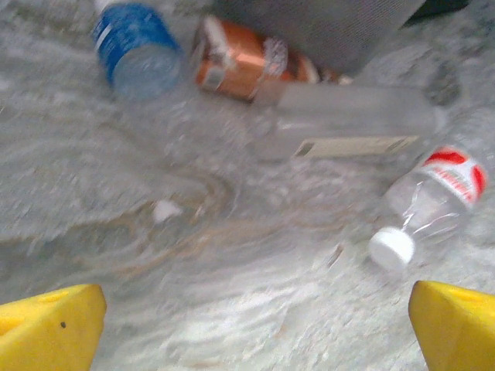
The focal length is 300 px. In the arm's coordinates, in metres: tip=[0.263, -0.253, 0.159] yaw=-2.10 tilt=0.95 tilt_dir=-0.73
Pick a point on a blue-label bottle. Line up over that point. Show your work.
Blue-label bottle: at (135, 47)
Going straight down, the gripper lands at: (200, 323)
Error right in the picture ≈ -0.071 m
Error up in the picture ≈ 0.180 m
Picture right, in the arm's axes = (cos(yaw), sin(yaw)) = (cos(-2.10), sin(-2.10)) = (-0.505, -0.863)
Picture up, in the arm's axes = (-sin(yaw), cos(yaw)) = (0.863, -0.505)
Move = error right × picture right + error up × picture up = -0.071 × (-0.505, -0.863) + 0.180 × (0.863, -0.505) = (0.191, -0.030) m
Target = tip + move = (0.263, -0.253) + (0.191, -0.030) = (0.454, -0.283) m
Distance to move = √(0.191² + (-0.030)²) = 0.193 m
Lined up before the move (within 0.02 m)? 0.193 ≥ 0.02, so no
